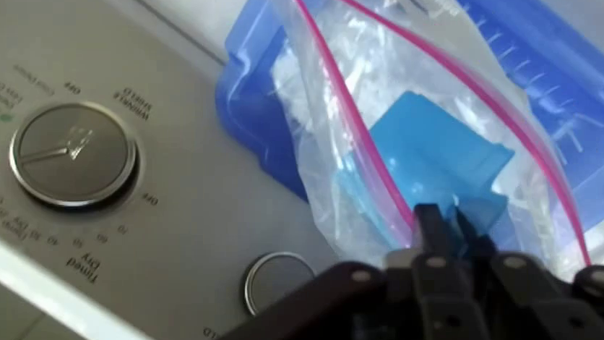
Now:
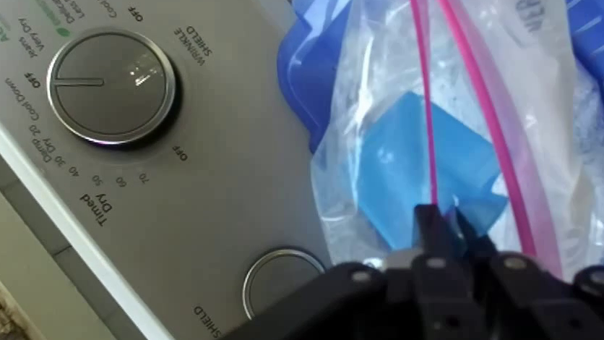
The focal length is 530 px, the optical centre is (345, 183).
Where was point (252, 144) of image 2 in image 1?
[211, 176]
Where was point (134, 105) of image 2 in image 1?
[101, 164]
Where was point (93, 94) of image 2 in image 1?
[59, 163]
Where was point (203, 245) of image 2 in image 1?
[194, 274]
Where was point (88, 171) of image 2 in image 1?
[67, 236]
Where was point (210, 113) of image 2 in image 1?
[166, 159]
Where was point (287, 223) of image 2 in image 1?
[261, 235]
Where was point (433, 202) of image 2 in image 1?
moved
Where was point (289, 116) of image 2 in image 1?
[235, 145]
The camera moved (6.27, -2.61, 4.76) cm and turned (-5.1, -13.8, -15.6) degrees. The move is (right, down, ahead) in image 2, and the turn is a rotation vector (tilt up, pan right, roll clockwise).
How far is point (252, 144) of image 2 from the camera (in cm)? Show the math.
Same point in image 1: (211, 176)
Lens distortion: small
Without the rotation = (211, 176) rotated by (5.1, 13.8, 15.6) degrees = (352, 112)
Disparity in x = 352 - 252 = 100 px
Pixels from centre = 352 - 345 = 7 px
Depth = (focal length × move right - pixels from centre × move ahead) / disparity = (530 × 6.27 - 7 × 4.76) / 100 = (3323.1 - 33.32) / 100 = 3289.78 / 100 = 32.9 cm
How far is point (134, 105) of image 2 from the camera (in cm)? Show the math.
Same point in image 1: (101, 164)
Lens distortion: small
Without the rotation = (101, 164) rotated by (5.1, 13.8, 15.6) degrees = (259, 75)
Disparity in x = 259 - 134 = 125 px
Pixels from centre = 259 - 345 = -86 px
Depth = (focal length × move right - pixels from centre × move ahead) / disparity = (530 × 6.27 - (-86) × 4.76) / 125 = (3323.1 - (-409.36)) / 125 = 3732.46 / 125 = 29.9 cm
